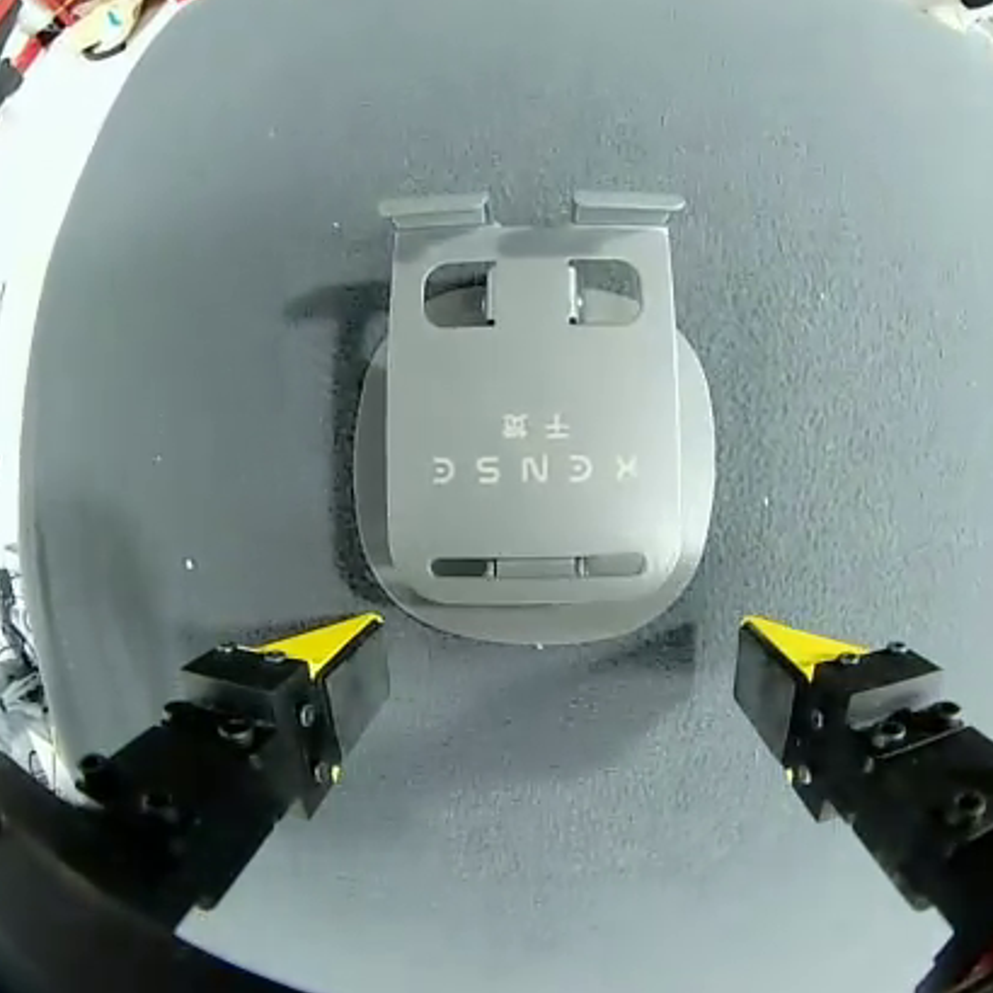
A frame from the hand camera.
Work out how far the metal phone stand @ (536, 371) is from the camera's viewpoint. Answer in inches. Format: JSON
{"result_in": 3.9}
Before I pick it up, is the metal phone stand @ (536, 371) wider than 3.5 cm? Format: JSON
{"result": true}
